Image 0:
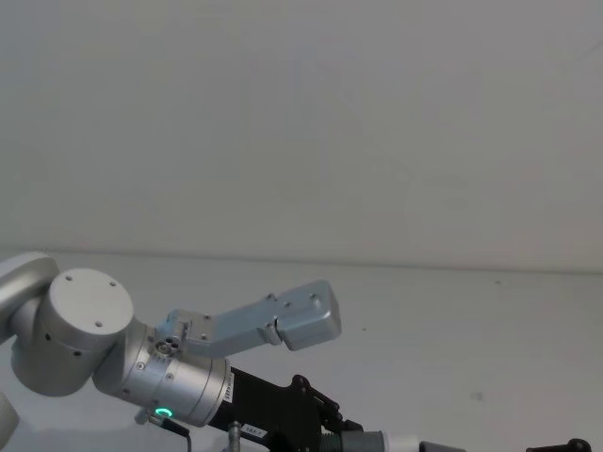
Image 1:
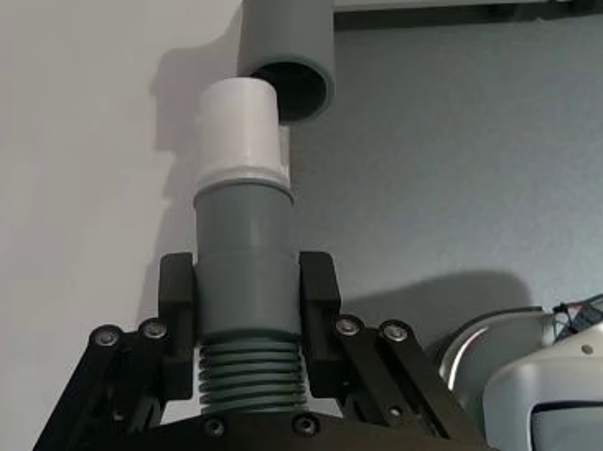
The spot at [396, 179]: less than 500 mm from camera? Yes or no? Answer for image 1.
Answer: No.
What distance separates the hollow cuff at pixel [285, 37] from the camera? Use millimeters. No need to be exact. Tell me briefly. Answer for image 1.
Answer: 200 mm from the camera.
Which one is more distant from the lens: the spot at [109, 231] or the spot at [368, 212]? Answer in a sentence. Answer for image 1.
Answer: I think the spot at [368, 212].
